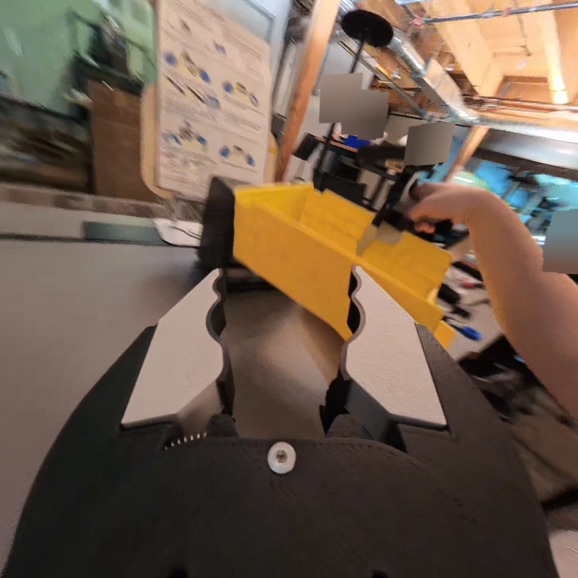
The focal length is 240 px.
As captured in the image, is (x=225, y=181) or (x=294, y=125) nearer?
(x=225, y=181)

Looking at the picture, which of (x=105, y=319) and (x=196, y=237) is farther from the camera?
(x=196, y=237)

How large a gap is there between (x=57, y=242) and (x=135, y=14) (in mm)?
6770

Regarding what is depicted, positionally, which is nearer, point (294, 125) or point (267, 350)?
point (267, 350)

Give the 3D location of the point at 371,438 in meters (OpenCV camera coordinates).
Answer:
(0.023, 0.042, 0.069)

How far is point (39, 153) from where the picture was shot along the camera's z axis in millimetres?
2445

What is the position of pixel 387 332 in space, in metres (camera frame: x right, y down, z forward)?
(0.035, 0.015, 0.086)

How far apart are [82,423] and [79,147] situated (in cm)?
361.9

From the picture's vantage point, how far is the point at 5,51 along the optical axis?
3757mm

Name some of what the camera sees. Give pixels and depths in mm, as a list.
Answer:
- black cabinet [215,225]: 504 mm
- grey table [78,312]: 373 mm
- yellow drawer [290,259]: 304 mm
- poster board [212,103]: 584 mm

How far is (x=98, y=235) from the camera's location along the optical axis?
0.57 meters

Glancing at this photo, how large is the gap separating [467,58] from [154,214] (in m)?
5.38

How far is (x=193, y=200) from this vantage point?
60.3cm

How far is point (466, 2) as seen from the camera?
3.13m

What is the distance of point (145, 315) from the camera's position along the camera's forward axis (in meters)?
0.41

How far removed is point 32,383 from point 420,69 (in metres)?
5.64

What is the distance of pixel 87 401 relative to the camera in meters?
0.07

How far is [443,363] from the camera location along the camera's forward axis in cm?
7.5
